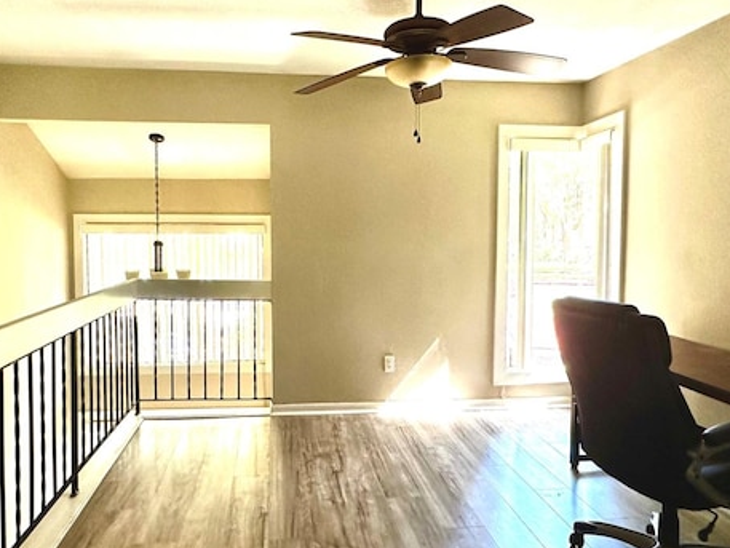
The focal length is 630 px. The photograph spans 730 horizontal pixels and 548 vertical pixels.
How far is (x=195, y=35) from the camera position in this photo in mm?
3572

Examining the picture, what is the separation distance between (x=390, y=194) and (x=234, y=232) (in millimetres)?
2217

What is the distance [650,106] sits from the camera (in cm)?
390

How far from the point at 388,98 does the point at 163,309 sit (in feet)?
11.2

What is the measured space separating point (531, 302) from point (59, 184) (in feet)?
13.8

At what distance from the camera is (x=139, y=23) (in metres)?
3.35

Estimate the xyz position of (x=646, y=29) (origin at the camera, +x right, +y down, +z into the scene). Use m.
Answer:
(1.52, -1.32, 3.52)

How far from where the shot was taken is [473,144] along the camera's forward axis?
4621 millimetres

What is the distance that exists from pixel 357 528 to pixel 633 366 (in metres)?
1.36

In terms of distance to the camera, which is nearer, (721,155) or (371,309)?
(721,155)

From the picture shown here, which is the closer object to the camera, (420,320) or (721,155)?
(721,155)

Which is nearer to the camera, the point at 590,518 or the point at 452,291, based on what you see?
the point at 590,518

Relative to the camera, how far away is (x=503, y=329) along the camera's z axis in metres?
4.66

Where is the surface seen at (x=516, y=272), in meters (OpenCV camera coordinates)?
(1.13, -0.01, 4.72)

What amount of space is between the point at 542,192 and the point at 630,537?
288cm

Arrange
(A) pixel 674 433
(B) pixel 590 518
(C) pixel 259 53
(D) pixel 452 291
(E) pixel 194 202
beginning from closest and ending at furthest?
1. (A) pixel 674 433
2. (B) pixel 590 518
3. (C) pixel 259 53
4. (D) pixel 452 291
5. (E) pixel 194 202

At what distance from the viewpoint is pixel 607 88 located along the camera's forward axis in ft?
14.5

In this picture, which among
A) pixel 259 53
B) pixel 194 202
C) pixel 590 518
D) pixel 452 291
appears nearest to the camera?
pixel 590 518

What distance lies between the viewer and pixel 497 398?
4.69m

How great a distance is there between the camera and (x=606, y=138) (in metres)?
4.44

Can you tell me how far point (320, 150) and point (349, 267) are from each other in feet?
2.76

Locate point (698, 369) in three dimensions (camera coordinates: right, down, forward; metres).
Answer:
(1.39, 0.40, 2.65)

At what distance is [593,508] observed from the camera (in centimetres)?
289
